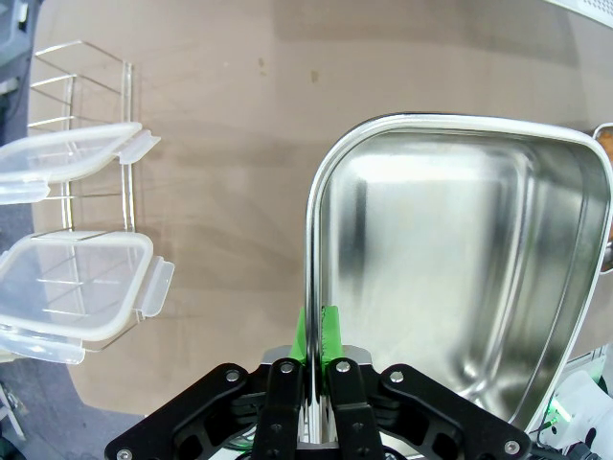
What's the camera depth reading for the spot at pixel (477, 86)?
35.0 centimetres
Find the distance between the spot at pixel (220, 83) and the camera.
34.3 centimetres
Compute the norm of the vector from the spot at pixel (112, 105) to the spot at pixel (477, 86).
42.6 centimetres
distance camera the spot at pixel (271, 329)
38.6 centimetres
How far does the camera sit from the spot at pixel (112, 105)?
34.0 centimetres
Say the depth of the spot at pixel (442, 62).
34.5 centimetres
